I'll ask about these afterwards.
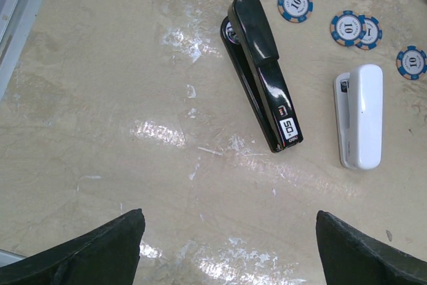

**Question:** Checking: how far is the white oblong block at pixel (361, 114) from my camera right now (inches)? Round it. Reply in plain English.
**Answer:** The white oblong block at pixel (361, 114) has a depth from the camera of 11 inches.

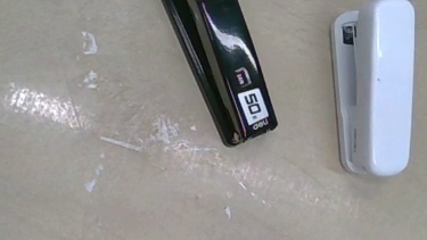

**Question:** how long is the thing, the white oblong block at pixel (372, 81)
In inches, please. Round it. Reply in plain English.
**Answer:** At its longest, the white oblong block at pixel (372, 81) measures roughly 4 inches.

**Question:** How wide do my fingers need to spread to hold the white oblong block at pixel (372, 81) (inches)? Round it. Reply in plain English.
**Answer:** Side to side, the width of the white oblong block at pixel (372, 81) is about 2 inches.

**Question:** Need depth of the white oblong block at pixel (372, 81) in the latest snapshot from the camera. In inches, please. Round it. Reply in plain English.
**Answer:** The white oblong block at pixel (372, 81) in the latest snapshot appears at a camera distance of 11 inches.

